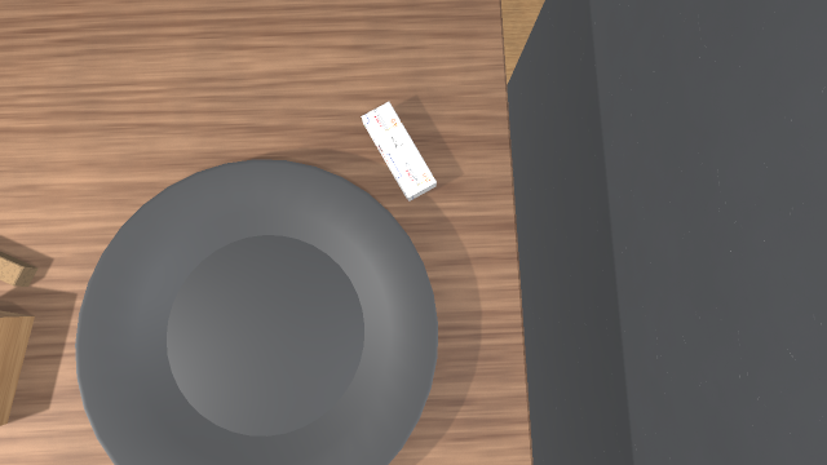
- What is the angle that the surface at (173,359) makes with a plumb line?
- roughly 88 deg
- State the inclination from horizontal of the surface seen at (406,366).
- roughly 24 deg
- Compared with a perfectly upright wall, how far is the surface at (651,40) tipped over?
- roughly 0 deg
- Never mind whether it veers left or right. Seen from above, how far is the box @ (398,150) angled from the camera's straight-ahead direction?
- roughly 32 deg
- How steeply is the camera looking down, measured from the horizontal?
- roughly 82 deg
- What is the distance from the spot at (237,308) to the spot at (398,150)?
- roughly 17.5 centimetres
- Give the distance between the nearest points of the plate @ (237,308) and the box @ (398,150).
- roughly 2.1 centimetres
